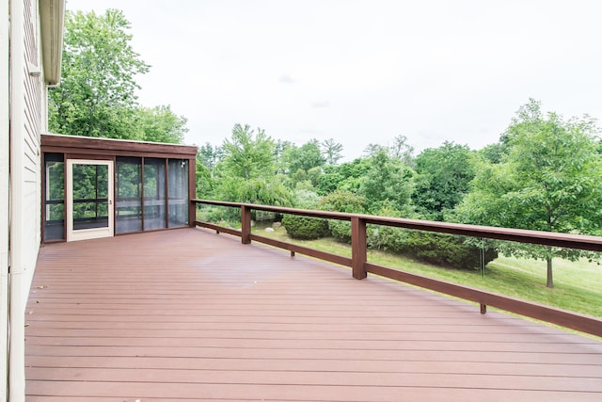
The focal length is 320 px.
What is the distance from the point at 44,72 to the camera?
22.7ft

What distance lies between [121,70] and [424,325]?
18591 mm

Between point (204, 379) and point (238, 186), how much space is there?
35.1 ft

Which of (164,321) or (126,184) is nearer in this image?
(164,321)

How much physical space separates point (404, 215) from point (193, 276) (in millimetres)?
12669

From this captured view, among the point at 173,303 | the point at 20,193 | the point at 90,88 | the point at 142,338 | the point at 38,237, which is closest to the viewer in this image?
the point at 20,193

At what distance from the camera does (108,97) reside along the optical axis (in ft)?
51.9

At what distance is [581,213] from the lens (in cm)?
795

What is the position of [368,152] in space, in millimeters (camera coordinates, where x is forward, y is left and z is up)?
(23031, -4808, 3497)

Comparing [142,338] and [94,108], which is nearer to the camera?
[142,338]

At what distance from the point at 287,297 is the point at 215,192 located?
1206 cm

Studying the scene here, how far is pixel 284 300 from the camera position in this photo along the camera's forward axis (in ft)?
10.3

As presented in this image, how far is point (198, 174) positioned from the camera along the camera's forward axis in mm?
19000

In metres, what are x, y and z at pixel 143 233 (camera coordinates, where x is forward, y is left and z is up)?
(7.59, 3.71, -0.78)

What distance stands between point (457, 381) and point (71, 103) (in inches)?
698

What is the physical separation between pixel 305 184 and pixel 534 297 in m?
20.0

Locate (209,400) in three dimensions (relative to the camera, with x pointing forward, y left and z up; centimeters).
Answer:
(161, 46, -100)

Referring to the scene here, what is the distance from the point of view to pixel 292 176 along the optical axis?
26.8m

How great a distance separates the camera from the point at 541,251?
249 cm

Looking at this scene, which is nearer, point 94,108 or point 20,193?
point 20,193

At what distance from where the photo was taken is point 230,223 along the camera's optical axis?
7.00m

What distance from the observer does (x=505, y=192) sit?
9.41 m

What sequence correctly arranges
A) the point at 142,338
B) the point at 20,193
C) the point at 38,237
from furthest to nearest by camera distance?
the point at 38,237 → the point at 142,338 → the point at 20,193
